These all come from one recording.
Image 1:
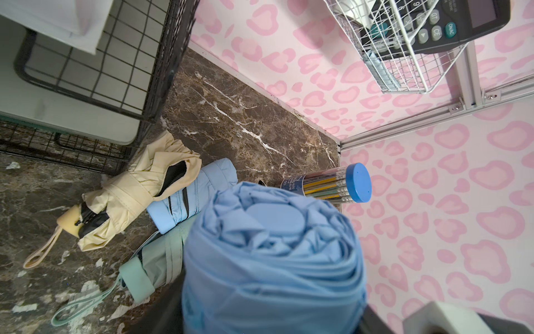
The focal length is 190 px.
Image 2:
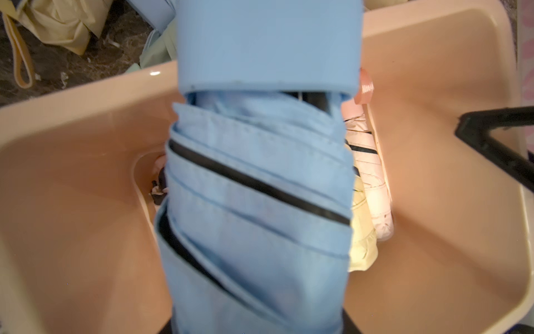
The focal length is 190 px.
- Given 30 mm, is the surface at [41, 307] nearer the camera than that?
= no
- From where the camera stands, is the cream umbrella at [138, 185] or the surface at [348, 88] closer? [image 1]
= cream umbrella at [138, 185]
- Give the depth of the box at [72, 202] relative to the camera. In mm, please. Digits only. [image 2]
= 103
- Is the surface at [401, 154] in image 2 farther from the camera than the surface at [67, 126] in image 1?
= yes
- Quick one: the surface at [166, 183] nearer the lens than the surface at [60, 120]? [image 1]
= no
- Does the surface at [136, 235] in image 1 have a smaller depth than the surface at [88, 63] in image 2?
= no
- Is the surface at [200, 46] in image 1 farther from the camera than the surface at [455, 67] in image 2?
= yes
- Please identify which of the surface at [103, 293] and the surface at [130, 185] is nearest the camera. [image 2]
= surface at [103, 293]
